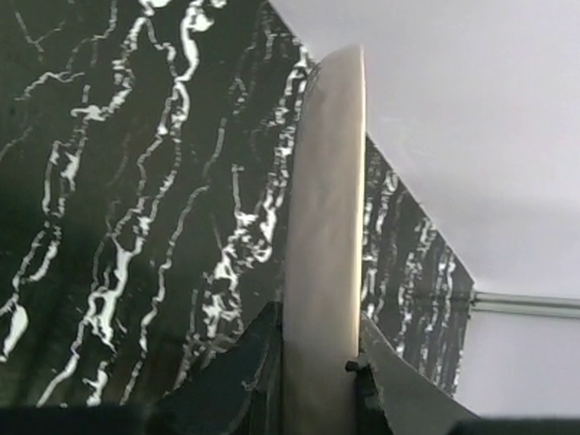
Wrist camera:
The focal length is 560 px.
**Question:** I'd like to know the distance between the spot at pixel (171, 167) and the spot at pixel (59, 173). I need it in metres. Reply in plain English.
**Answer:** Looks like 0.089 meters.

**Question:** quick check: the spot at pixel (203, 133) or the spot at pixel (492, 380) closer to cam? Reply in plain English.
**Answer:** The spot at pixel (203, 133) is closer.

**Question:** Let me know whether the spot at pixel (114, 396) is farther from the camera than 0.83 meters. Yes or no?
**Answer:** no

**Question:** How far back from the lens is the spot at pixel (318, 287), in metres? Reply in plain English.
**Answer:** Looks like 0.111 meters.

